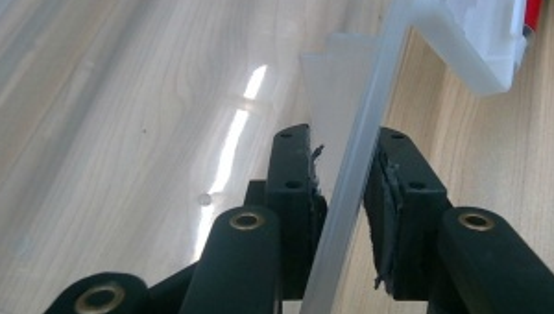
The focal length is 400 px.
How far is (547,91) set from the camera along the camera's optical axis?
178 millimetres

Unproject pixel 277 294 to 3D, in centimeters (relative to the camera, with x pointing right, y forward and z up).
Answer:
(0.0, 6.2, -2.1)

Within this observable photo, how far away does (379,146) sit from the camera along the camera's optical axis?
97 millimetres

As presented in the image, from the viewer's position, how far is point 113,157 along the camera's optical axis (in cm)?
20.6

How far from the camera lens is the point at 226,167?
0.632 ft

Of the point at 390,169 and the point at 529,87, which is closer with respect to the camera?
the point at 390,169

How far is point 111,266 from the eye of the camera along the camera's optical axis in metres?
0.182

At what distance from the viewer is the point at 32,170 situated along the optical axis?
0.211 metres

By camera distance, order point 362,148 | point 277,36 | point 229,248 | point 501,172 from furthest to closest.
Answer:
point 277,36 → point 501,172 → point 362,148 → point 229,248

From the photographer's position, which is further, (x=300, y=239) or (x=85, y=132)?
(x=85, y=132)

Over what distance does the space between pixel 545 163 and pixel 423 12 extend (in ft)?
0.370

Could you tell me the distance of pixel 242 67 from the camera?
0.710ft

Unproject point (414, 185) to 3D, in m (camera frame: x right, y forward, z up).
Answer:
(0.028, 0.080, -0.006)

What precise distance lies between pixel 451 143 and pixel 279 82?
0.090 meters

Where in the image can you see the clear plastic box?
(242, 119)

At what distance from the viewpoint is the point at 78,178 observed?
20.5 centimetres

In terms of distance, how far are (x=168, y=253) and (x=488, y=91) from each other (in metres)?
0.143
